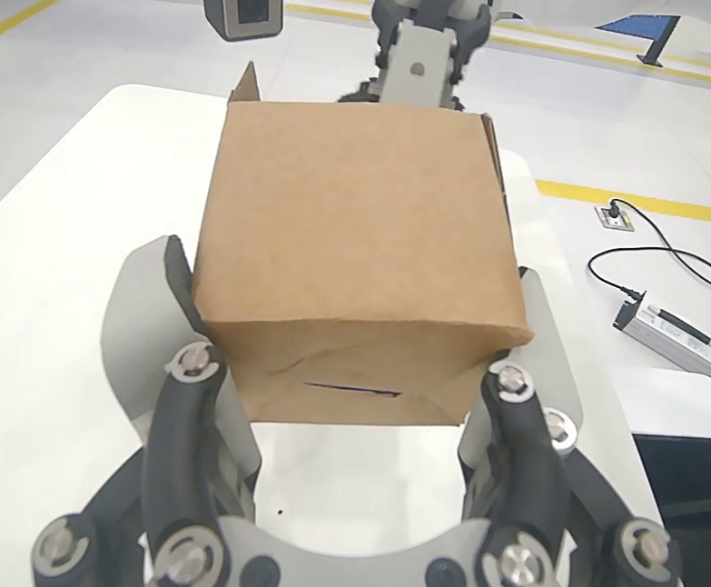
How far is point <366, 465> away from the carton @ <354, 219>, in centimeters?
24
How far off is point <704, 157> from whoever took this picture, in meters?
1.95
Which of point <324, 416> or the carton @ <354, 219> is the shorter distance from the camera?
carton @ <354, 219>
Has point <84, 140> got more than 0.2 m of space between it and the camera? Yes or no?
yes
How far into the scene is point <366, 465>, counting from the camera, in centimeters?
31
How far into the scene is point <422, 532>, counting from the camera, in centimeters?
28
